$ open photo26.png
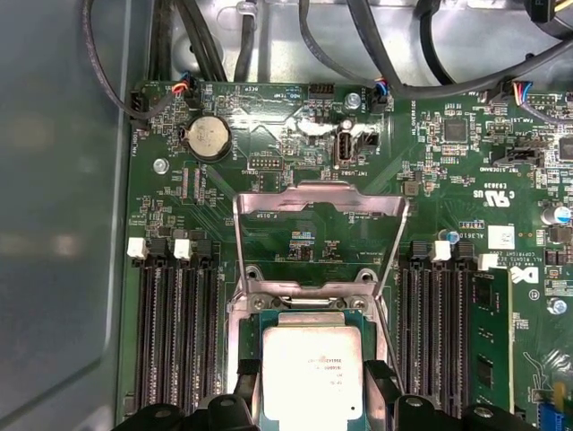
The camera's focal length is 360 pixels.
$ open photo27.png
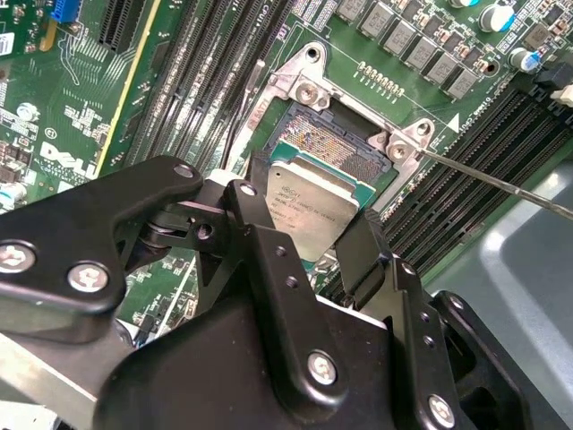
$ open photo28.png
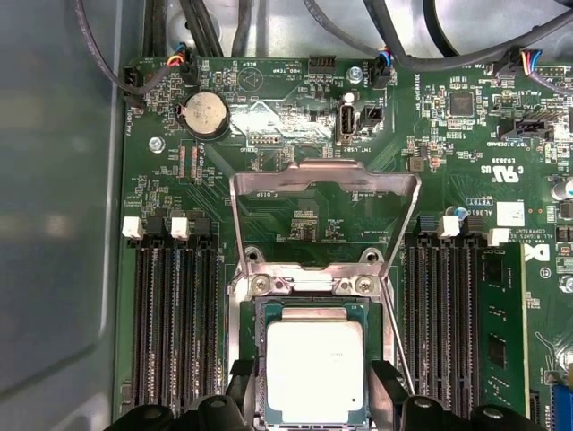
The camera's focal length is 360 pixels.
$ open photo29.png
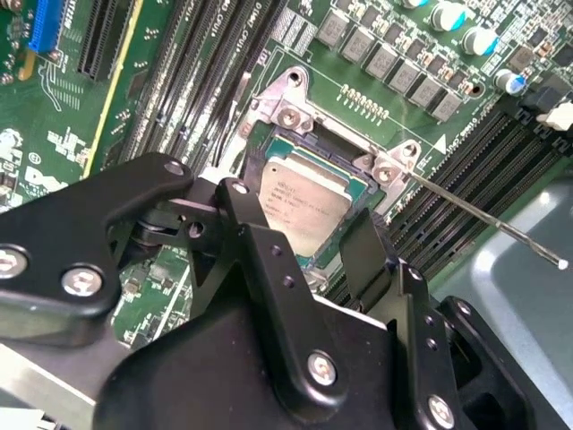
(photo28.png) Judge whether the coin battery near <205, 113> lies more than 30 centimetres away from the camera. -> No.
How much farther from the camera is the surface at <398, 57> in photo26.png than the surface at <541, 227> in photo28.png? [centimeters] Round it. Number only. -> 3
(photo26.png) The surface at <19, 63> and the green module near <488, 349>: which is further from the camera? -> green module near <488, 349>
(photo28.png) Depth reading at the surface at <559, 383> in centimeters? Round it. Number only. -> 16
